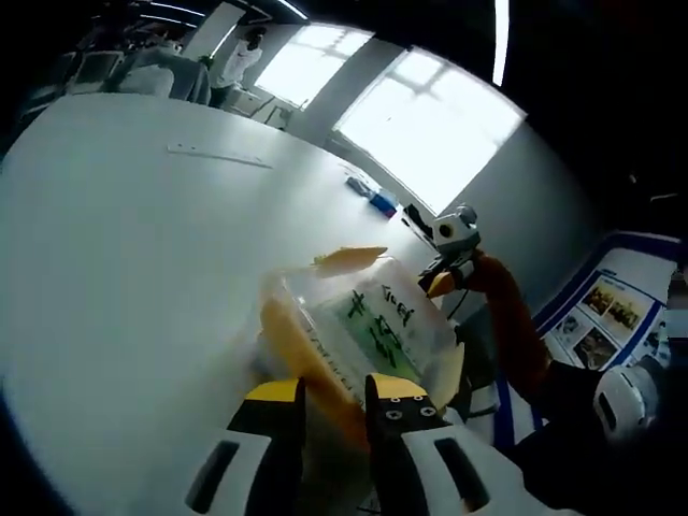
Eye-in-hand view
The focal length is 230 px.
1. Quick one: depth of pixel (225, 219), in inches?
11.3
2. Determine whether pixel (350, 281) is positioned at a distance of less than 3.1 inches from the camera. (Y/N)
N
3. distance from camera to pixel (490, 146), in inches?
68.5
